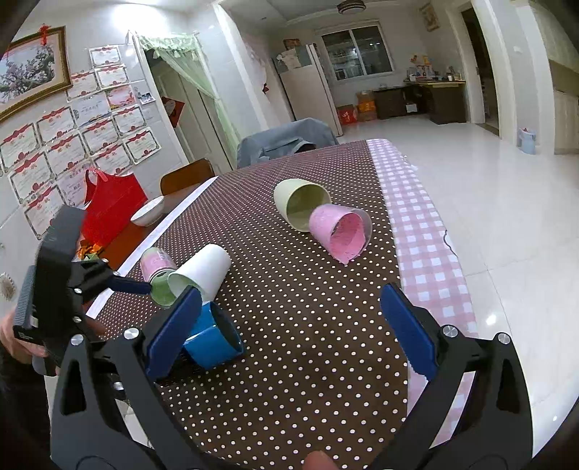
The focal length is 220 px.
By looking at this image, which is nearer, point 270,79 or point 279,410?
point 279,410

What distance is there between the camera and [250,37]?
2.393 m

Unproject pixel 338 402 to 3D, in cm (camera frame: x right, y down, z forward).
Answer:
(4.1, 15.2, 14.1)

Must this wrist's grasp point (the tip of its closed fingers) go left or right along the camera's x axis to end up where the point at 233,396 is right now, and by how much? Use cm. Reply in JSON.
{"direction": "left", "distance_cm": 5.8}

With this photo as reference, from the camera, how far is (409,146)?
238.7 centimetres

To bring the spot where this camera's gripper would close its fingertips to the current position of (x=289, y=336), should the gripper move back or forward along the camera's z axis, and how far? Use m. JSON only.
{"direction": "forward", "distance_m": 0.087}

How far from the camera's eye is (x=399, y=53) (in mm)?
3322

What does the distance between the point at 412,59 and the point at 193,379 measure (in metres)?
5.609

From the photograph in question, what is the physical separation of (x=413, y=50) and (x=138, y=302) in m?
5.677

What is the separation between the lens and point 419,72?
3324 mm

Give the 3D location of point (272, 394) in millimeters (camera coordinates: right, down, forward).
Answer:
(-17, 160, 164)

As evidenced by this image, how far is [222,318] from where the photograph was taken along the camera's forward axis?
8.63 inches

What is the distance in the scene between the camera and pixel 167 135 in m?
1.474

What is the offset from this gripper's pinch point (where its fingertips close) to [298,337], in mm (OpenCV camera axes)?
(7, 83, 84)

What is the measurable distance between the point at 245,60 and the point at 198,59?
530 mm

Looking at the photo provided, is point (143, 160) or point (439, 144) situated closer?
point (143, 160)

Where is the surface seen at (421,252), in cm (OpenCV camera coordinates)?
(16.5, 3.7, 24.6)

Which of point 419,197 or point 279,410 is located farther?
point 419,197

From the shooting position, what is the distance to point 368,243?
0.290 meters

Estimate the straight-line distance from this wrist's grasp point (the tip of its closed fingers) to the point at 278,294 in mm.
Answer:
156

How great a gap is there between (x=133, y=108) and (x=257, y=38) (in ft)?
8.602

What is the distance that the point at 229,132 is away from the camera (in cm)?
233.5

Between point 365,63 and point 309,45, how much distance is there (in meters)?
1.641

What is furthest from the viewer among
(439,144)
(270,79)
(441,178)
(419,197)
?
(270,79)

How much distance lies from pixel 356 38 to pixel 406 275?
5.269m

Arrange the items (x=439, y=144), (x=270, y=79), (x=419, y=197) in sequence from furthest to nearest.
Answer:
1. (x=270, y=79)
2. (x=439, y=144)
3. (x=419, y=197)

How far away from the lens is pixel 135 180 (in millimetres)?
991
